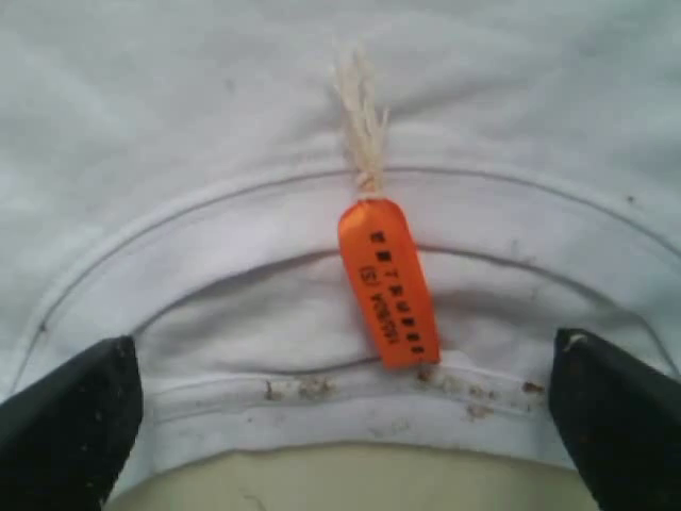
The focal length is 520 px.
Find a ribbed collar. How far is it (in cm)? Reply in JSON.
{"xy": [266, 400], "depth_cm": 13.5}
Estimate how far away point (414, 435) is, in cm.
14.0
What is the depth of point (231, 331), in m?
0.13
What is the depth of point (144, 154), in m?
0.12
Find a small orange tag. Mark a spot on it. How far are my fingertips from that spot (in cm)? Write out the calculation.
Where the fingertips would meet: pixel (345, 371), depth ≈ 12.0 cm
Small orange tag: pixel (388, 282), depth ≈ 10.8 cm
Forward = object depth − fingertip depth = 10.8 − 12.0 = -1.2 cm
Right of the fingertips ≈ 0.9 cm
Down from the fingertips ≈ -2.1 cm
Straight-line distance = √(forward² + right² + down²) = √((-1.2)² + 0.9² + (-2.1)²) = 2.6 cm
